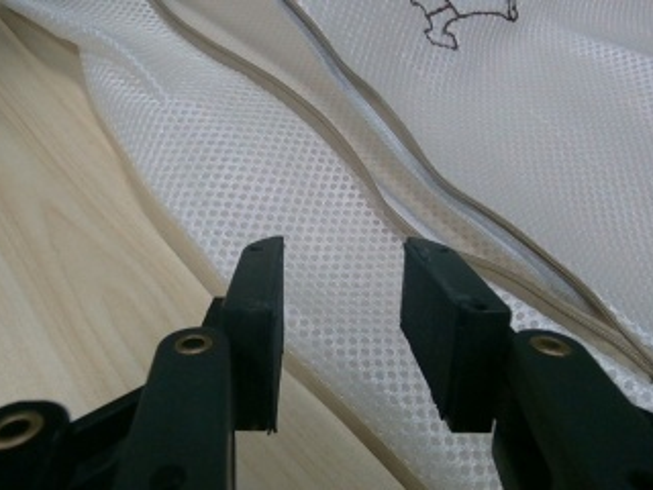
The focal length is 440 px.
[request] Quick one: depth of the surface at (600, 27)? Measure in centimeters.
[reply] 27.5 centimeters
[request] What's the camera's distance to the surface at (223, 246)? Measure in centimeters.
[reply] 16.4 centimeters
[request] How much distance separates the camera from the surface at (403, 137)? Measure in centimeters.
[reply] 18.0 centimeters
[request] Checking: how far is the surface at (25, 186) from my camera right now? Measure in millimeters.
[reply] 176 millimeters
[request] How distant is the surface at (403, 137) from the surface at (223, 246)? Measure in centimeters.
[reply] 8.3 centimeters
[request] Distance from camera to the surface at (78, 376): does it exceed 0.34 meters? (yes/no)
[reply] no
